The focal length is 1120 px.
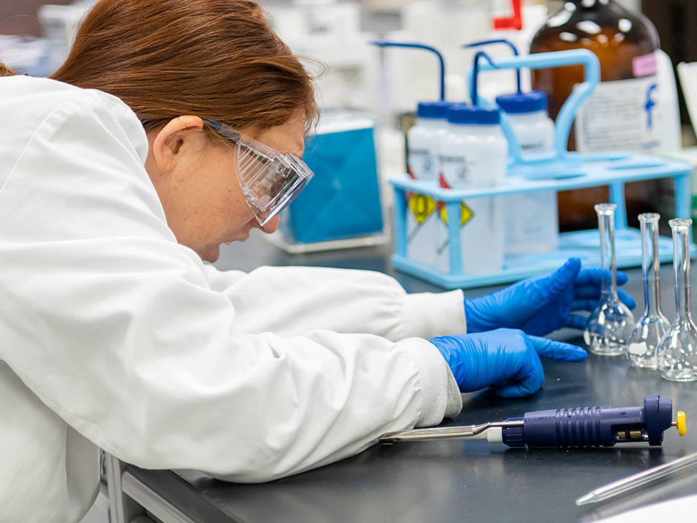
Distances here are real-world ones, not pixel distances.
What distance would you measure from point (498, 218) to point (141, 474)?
72 centimetres

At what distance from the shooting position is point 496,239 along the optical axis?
162cm

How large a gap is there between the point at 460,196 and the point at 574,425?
0.63 meters

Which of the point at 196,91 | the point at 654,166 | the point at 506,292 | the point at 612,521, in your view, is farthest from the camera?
the point at 654,166

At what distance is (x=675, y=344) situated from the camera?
1.15 m

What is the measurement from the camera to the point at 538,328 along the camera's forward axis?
1.39 m

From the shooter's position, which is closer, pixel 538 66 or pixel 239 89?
pixel 239 89

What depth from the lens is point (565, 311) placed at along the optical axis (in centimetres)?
139

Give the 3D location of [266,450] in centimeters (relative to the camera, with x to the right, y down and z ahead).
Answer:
(-7, 15, 91)

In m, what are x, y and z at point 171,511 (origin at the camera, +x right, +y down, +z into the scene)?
(-0.16, 0.22, 1.02)

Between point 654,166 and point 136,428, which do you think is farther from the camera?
point 654,166

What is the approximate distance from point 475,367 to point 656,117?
0.93 m

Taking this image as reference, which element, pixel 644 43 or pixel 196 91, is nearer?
pixel 196 91

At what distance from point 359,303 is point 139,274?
0.48 metres

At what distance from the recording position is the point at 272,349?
97 cm

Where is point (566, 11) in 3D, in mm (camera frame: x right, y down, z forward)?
(381, -438, 1941)

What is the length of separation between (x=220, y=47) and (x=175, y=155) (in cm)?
12

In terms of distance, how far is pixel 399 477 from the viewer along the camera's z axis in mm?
938

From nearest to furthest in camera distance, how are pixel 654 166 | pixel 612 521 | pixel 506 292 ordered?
pixel 612 521, pixel 506 292, pixel 654 166

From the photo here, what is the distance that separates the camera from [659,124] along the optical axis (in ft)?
6.23

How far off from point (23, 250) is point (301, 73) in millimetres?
417

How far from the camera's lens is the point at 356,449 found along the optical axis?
3.24 ft

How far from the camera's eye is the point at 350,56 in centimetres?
297
